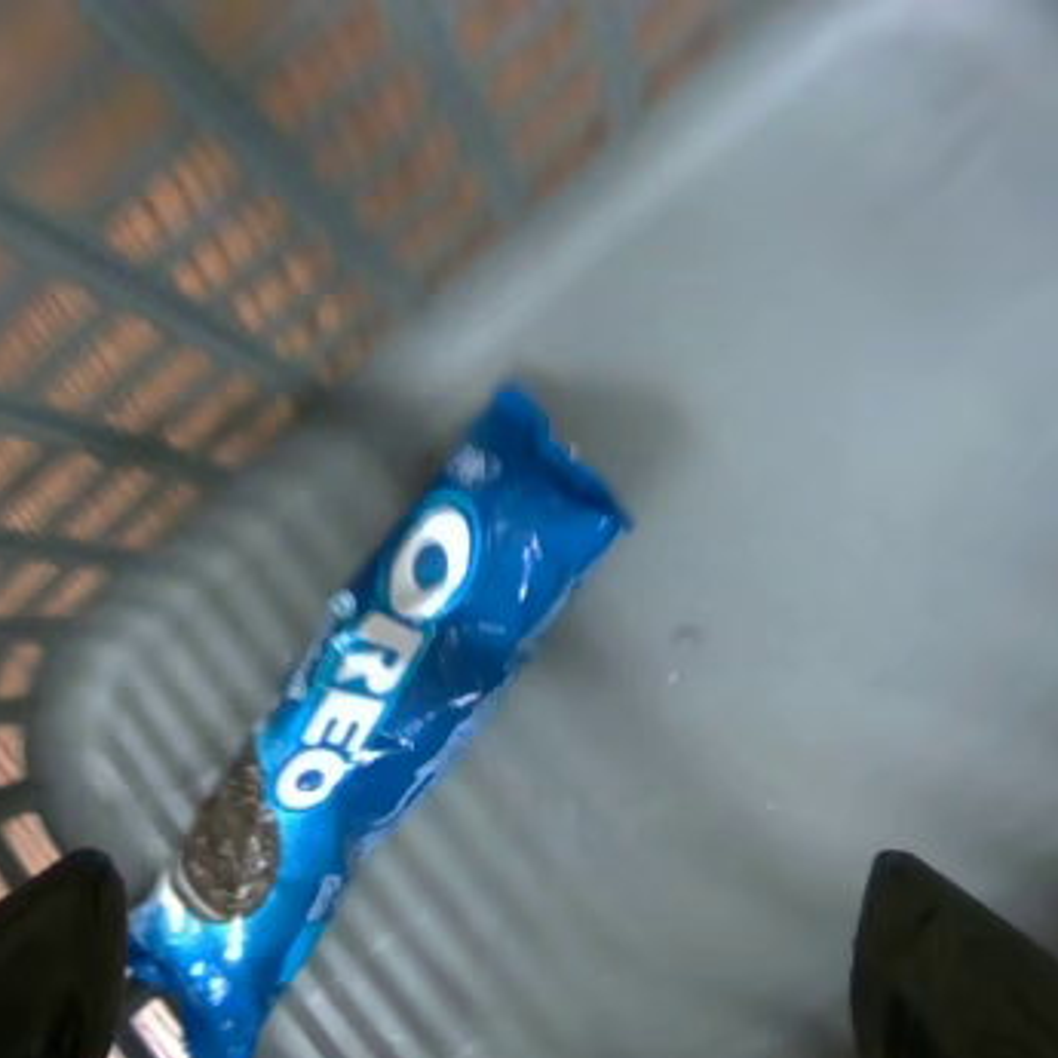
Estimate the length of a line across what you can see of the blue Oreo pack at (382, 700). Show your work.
Real size ≈ 18.2 cm
Edges: (174, 1004), (562, 441)
Apparent size = sqrt((562 - 174)^2 + (1004 - 441)^2) = 684 px
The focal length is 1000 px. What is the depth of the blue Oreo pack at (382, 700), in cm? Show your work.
Depth = focal length * real size / apparent size = 1000 * 18.2 / 684 = 26.6 cm
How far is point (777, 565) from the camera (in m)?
0.269
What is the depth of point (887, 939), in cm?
7.9
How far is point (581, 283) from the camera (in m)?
0.277
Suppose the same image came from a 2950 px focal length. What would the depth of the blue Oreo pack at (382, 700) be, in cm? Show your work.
Depth = focal length * real size / apparent size = 2950 * 18.2 / 684 = 78.5 cm
